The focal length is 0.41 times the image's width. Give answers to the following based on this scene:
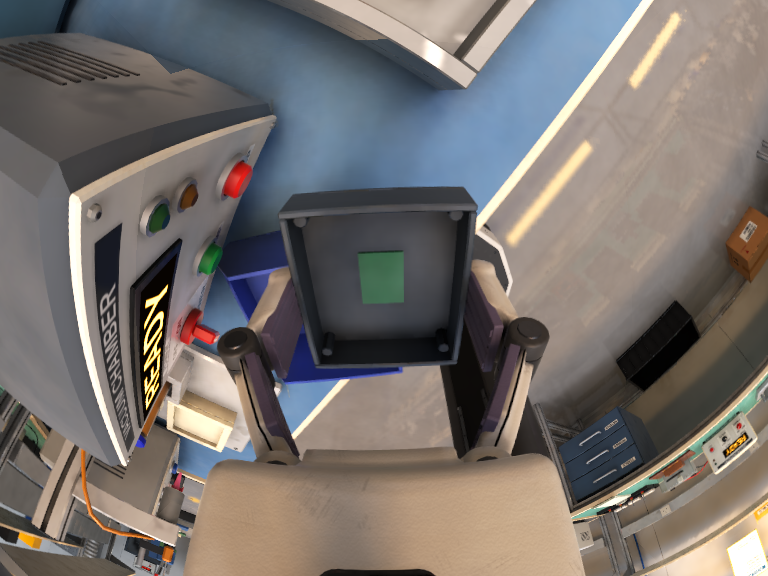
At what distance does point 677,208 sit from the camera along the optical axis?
1.083 m

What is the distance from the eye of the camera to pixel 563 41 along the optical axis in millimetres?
168

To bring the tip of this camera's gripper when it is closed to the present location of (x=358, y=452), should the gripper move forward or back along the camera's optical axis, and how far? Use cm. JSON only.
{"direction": "back", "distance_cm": 7.8}

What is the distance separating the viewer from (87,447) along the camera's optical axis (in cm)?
12.7

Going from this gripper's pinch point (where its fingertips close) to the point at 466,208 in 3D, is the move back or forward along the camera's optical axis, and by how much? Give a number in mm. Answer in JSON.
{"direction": "back", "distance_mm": 28}

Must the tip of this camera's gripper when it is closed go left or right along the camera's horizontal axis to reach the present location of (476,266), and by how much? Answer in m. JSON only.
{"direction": "right", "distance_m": 0.040}

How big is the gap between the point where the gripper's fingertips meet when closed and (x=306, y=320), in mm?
36

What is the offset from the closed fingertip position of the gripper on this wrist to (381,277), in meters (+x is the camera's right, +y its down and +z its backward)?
(0.000, -0.009, -0.010)

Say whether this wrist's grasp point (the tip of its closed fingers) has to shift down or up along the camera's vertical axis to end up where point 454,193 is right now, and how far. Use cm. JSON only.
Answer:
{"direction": "up", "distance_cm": 4.1}

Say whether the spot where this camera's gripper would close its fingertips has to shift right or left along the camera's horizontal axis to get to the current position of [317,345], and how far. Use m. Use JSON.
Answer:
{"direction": "left", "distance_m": 0.032}

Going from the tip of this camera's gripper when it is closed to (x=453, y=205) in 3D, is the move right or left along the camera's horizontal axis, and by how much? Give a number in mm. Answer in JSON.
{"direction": "right", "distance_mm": 25}

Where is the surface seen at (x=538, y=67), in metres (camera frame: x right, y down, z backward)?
(0.120, -0.171, -0.184)

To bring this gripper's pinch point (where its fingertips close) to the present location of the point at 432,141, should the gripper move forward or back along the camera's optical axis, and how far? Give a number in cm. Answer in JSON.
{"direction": "forward", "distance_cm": 8.7}

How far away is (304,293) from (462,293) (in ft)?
0.222

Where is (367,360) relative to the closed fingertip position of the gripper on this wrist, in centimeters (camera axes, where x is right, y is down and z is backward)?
(-0.8, 3.3, -2.2)

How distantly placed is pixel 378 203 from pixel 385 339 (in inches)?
3.29

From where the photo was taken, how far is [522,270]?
50.91 inches

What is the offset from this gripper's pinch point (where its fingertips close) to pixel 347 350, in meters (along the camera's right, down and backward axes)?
(-0.018, 0.029, -0.028)

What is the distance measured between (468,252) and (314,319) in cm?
7.9

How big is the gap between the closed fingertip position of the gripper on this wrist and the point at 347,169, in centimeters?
14.1
